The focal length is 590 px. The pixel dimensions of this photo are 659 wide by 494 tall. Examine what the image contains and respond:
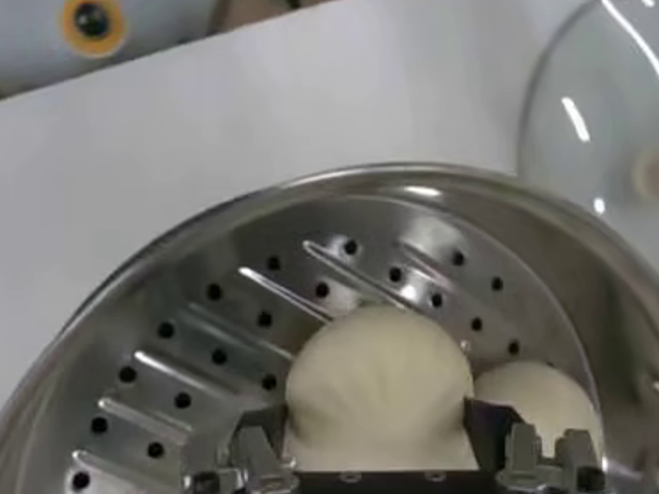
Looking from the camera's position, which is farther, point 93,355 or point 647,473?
point 647,473

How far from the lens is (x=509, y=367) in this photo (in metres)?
0.28

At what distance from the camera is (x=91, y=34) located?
83.4 cm

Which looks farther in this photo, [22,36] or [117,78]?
[22,36]

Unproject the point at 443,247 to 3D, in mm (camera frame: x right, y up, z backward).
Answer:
(54, 0, -274)

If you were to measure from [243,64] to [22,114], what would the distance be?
0.456 ft

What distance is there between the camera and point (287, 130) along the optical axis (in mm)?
406

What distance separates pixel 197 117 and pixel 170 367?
0.20m

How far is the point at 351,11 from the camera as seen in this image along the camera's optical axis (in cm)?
41.7

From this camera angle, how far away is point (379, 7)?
0.42m

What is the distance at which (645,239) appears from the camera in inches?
19.04

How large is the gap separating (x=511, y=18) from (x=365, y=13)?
0.12 m

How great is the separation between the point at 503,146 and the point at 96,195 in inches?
11.66

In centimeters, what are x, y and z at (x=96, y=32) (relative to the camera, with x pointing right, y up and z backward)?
(-32.1, 29.5, -83.5)

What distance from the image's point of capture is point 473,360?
27.9 centimetres

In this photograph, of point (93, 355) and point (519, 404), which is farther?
point (519, 404)

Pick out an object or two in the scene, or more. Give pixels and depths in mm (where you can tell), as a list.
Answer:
- bun [381,390]
- steamer [135,372]: 235 mm

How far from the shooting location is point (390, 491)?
15.1 centimetres
